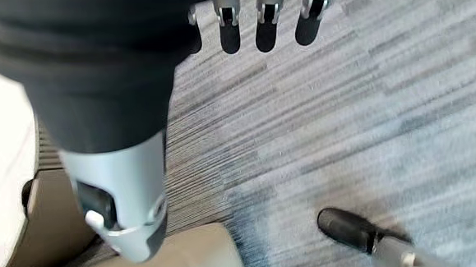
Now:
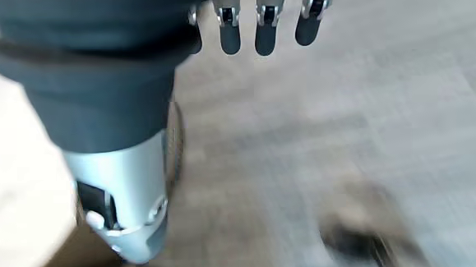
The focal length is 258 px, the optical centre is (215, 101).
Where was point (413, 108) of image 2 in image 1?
[309, 56]
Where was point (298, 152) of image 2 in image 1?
[222, 115]
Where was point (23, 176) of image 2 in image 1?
out of view
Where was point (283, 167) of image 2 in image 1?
[211, 131]
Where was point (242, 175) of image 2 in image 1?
[178, 146]
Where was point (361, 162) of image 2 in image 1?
[272, 112]
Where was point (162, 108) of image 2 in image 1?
on the gripper
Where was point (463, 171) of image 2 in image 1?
[352, 102]
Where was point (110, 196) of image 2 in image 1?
on the gripper
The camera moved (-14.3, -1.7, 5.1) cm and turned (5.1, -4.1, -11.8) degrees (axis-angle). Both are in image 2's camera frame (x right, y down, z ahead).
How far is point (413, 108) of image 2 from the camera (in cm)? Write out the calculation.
Match in image 1: (309, 56)
Lens distortion: small
With the camera's turn undone = (309, 56) rotated by (-5.1, 4.1, 11.8) degrees = (335, 101)
Shift in x = 335 − 413 = -78 px
Pixels from centre = 335 − 215 = 120 px
Depth = (focal length × move right − pixels from centre × move ahead) / shift = (258 × (-14.3) − 120 × 5.1) / (-78) = (-3689.4 − 612) / (-78) = -4301.4 / (-78) = 55.1 cm
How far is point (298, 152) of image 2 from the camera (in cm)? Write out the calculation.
Match in image 1: (222, 115)
Lens distortion: small
With the camera's turn undone = (222, 115) rotated by (-5.1, 4.1, 11.8) degrees = (235, 141)
Shift in x = 235 − 298 = -63 px
Pixels from centre = 235 − 215 = 20 px
Depth = (focal length × move right − pixels from centre × move ahead) / shift = (258 × (-14.3) − 20 × 5.1) / (-63) = (-3689.4 − 102) / (-63) = -3791.4 / (-63) = 60.2 cm
